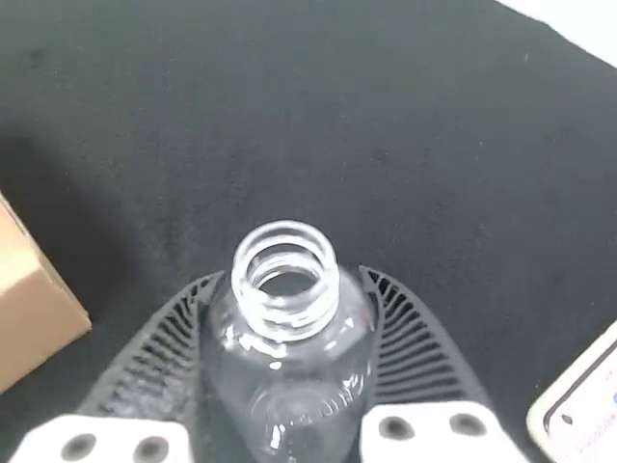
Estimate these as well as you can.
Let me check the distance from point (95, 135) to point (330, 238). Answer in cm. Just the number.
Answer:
14.3
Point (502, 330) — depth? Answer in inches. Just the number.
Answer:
7.5
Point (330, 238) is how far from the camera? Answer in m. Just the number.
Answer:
0.214
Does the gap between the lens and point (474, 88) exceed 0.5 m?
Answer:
No.
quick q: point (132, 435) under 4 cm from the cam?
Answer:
No.
